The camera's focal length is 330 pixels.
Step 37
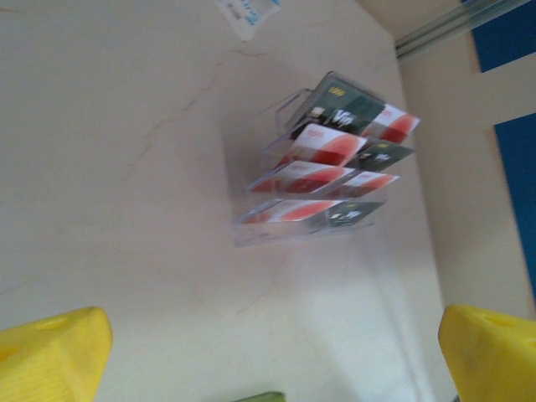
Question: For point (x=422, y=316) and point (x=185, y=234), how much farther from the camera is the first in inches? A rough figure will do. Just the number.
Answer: 11

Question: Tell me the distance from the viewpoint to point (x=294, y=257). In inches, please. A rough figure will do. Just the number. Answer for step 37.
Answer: 13

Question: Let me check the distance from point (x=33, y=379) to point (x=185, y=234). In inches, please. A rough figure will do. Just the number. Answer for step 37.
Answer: 7

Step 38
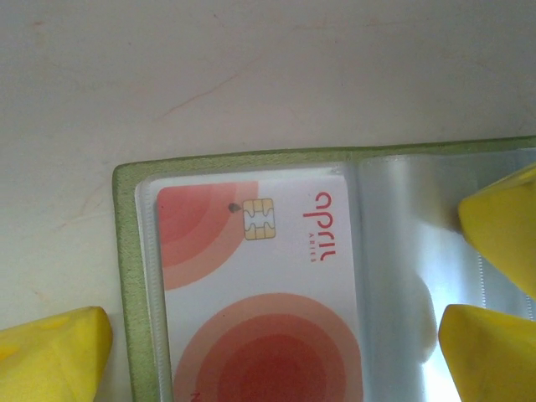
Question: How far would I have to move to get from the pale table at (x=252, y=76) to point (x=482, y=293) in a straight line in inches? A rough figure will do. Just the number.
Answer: 4

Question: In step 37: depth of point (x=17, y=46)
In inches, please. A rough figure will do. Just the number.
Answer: 8

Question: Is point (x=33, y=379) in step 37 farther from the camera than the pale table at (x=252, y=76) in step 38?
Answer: No.

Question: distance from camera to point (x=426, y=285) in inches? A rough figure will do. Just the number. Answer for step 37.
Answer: 22

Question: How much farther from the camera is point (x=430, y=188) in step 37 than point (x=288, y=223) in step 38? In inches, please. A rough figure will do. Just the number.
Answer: 24

